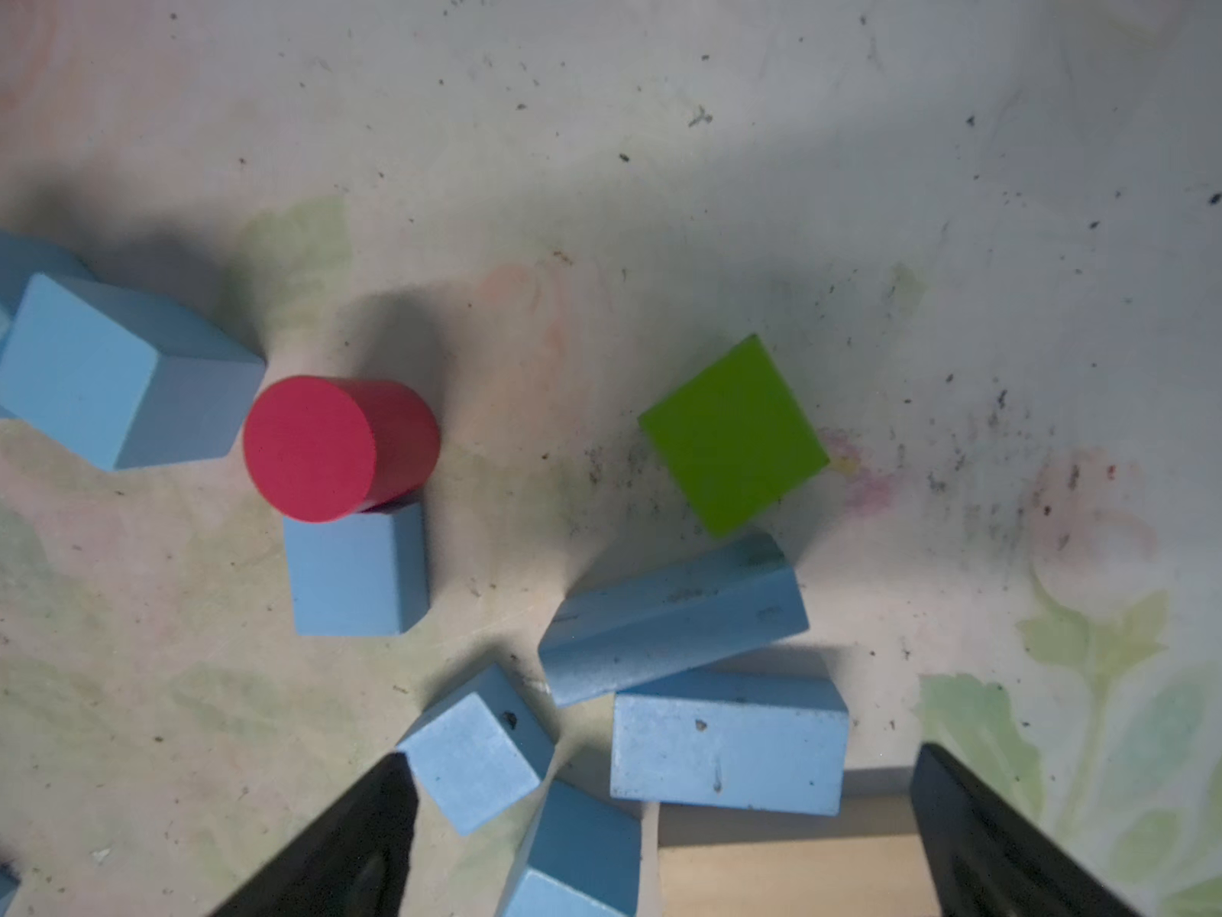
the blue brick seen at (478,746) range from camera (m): 0.135
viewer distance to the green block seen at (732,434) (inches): 4.2
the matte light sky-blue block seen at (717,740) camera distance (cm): 13.3
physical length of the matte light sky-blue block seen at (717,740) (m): 0.060
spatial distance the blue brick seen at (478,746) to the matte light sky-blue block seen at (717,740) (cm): 6.3
